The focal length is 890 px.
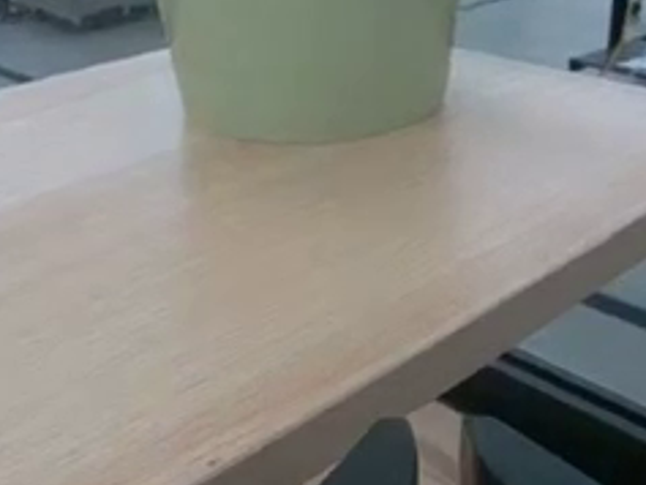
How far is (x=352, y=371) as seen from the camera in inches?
5.39

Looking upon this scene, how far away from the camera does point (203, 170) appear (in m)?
0.216

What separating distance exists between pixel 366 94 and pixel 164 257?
78mm

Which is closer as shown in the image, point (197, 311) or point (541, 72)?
point (197, 311)

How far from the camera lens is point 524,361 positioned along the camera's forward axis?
36.3 cm

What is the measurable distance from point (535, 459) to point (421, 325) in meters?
0.061

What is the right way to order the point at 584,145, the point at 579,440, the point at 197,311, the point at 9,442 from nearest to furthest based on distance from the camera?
the point at 9,442, the point at 197,311, the point at 584,145, the point at 579,440

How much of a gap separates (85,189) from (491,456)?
14.2 centimetres

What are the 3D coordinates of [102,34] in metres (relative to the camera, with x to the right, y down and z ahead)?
(-0.932, -0.878, 3.832)

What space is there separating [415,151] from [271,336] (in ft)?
0.291

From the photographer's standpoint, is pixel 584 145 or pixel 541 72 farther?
pixel 541 72

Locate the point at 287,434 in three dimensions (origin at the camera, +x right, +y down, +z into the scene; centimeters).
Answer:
(-0.5, 2.7, 12.5)

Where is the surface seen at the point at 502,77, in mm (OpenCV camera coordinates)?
(54, -50, 269)

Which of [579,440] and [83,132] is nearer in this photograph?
[83,132]

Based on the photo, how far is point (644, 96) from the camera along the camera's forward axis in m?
0.248

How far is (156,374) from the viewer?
0.139 meters

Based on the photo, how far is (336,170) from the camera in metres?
0.212

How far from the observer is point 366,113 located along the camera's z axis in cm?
22.8

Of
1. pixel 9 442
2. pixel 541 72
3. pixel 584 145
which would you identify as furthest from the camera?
pixel 541 72

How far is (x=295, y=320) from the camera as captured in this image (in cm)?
15.1

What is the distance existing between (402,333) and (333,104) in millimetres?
94

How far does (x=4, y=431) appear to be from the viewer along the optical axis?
0.127m

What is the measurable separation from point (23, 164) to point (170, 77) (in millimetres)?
76
